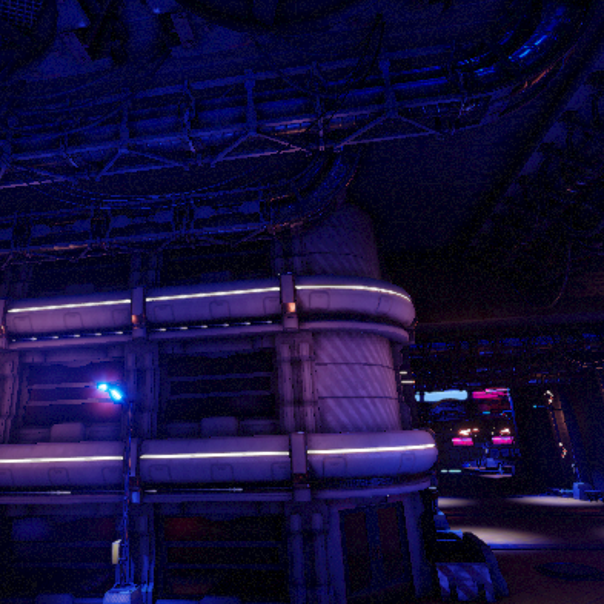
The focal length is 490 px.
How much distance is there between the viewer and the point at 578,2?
9.07m

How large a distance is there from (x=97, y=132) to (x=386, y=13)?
5.82 meters

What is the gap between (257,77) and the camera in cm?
900

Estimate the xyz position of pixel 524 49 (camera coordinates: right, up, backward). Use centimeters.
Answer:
(392, 453, -891)

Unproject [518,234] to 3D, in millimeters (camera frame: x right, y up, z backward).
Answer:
(8235, 2746, -20083)

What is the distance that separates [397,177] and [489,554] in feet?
41.3

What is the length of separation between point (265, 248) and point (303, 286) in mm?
2444

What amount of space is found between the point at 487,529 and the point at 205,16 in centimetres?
2696

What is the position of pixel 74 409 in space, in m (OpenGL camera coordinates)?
(-7.63, -3.54, -15.99)

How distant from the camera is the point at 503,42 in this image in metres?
9.37

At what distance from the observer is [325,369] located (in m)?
15.7

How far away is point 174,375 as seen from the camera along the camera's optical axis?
16081 mm

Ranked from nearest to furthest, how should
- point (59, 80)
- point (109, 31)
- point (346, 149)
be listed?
1. point (109, 31)
2. point (59, 80)
3. point (346, 149)

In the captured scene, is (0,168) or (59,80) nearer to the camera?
(0,168)

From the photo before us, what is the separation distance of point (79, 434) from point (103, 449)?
1580mm

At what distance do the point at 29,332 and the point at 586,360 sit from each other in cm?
2621

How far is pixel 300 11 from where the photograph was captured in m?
8.51

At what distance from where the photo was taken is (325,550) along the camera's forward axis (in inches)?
563

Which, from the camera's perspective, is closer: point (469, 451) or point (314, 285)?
point (314, 285)

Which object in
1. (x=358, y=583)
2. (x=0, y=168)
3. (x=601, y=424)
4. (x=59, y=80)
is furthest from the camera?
(x=601, y=424)

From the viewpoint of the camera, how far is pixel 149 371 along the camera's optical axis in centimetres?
1570

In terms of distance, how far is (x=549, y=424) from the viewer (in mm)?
44564

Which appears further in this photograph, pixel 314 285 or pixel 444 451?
pixel 444 451
